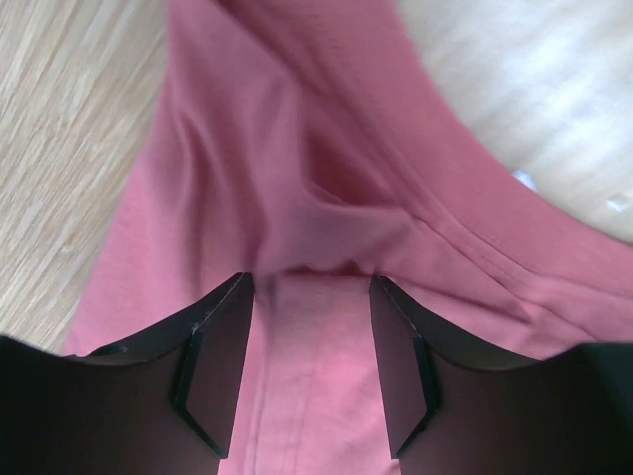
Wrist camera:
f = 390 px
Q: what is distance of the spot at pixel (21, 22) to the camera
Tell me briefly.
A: Close to 133 mm.
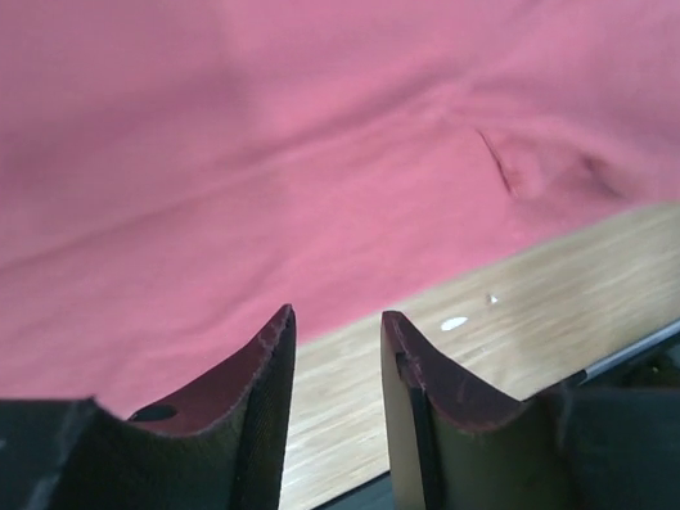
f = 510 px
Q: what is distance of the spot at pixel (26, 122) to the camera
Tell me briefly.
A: Close to 187 mm.
